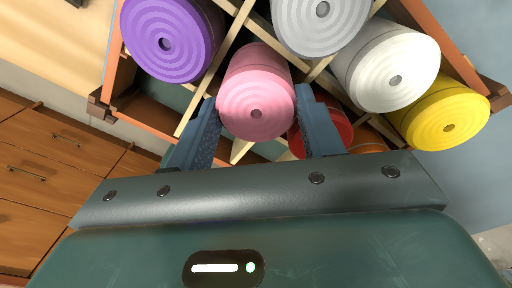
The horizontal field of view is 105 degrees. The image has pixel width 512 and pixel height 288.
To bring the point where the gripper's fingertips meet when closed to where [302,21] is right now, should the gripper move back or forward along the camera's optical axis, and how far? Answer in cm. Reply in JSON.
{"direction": "back", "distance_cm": 3.5}

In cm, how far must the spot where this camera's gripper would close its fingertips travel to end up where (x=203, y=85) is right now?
5.6

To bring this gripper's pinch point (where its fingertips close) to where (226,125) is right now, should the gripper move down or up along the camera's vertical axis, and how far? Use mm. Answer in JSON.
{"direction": "down", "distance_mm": 18}

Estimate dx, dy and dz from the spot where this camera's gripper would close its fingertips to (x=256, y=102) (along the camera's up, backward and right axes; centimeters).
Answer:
(-0.4, 2.0, -0.1)

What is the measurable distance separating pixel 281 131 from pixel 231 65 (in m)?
0.062

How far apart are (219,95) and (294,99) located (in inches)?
1.94

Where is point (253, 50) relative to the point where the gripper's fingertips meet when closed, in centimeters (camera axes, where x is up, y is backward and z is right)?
(4.0, -0.1, -0.3)

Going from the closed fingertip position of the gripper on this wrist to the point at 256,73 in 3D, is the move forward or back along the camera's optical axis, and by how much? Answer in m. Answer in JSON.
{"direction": "back", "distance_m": 0.030}

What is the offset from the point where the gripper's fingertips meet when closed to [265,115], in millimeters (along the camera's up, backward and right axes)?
(-12, 13, 6)

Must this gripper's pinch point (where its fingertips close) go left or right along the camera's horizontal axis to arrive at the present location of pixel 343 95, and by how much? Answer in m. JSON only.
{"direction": "right", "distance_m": 0.076}

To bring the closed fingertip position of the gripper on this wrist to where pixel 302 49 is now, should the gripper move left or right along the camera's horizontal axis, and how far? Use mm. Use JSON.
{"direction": "right", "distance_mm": 28}

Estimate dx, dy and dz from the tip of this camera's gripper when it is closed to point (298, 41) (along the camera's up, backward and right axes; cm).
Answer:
(3.1, 2.8, 2.5)

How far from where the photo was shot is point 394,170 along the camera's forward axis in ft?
0.185

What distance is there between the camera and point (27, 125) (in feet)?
3.485

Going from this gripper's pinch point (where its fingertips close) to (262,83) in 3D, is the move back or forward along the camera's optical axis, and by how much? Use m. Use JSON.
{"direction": "back", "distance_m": 0.028}

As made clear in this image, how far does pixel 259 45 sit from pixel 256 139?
77mm

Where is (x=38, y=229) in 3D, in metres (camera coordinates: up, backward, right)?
(-0.368, -0.851, -0.937)

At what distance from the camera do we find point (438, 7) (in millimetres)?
177

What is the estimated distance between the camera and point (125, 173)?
3.944 ft

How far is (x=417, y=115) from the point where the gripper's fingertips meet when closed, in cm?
12.8
